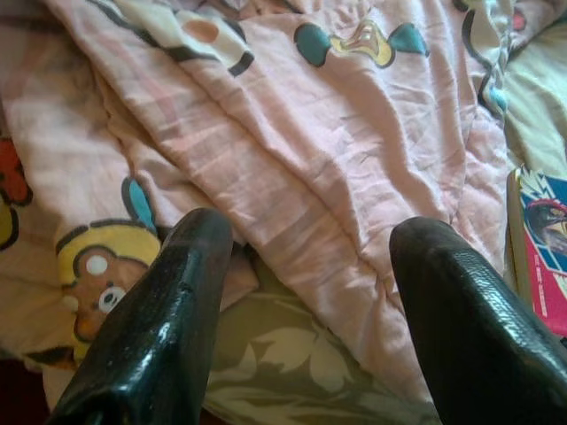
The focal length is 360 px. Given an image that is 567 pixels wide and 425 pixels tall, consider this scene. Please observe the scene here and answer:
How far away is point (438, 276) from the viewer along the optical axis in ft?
0.24

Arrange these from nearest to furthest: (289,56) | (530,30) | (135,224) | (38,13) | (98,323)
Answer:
1. (98,323)
2. (135,224)
3. (38,13)
4. (289,56)
5. (530,30)

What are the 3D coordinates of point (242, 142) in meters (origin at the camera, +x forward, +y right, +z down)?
(0.250, -0.030, -0.050)

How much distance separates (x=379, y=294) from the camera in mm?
253

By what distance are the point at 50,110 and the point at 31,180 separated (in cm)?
5.0

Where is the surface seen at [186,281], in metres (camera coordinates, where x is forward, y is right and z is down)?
(0.065, -0.018, 0.012)

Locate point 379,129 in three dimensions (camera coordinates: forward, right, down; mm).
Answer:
(318, 84, -75)

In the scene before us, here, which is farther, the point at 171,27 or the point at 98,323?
the point at 171,27

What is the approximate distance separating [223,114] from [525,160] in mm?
297

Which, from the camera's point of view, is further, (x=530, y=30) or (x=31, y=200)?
(x=530, y=30)

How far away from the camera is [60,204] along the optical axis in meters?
0.19

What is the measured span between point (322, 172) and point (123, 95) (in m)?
0.14

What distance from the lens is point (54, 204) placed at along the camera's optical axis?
19.2 centimetres

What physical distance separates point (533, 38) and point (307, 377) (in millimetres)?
541

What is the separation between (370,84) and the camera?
12.82 inches

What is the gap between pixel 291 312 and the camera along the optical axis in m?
0.27

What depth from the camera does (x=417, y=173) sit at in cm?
30.1

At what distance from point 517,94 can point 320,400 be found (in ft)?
1.32

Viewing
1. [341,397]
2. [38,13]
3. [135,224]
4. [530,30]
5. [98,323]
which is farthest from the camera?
[530,30]

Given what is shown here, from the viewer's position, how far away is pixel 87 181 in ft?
0.67

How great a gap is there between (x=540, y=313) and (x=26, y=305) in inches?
13.75

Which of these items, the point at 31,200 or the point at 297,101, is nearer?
the point at 31,200

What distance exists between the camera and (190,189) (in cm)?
23.6
